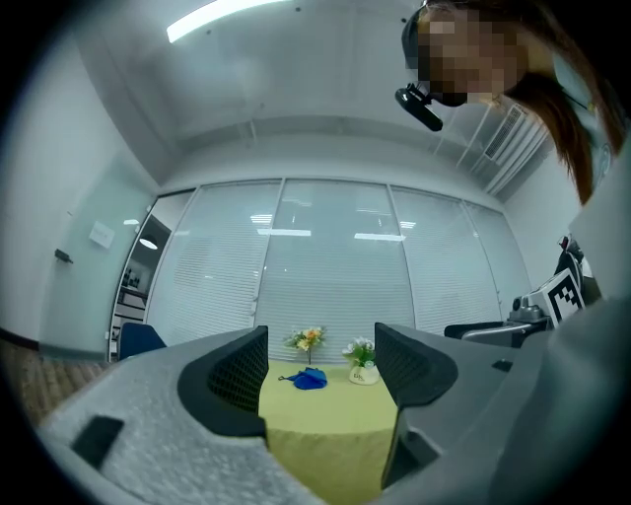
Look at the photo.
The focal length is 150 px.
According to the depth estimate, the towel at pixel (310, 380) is 0.50 meters from the camera.
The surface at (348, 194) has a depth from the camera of 1.37 meters.
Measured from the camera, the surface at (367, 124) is 1.76 meters away.
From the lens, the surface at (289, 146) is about 1.75 meters away.
